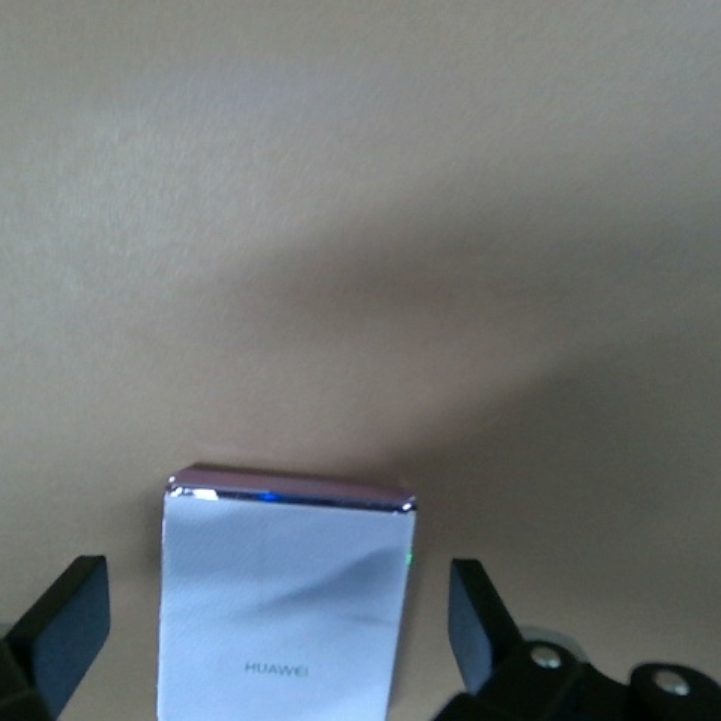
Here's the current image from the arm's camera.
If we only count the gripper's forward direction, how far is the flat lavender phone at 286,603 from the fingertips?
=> ~0.7 centimeters.
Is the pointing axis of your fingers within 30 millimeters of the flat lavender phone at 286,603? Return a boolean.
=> True
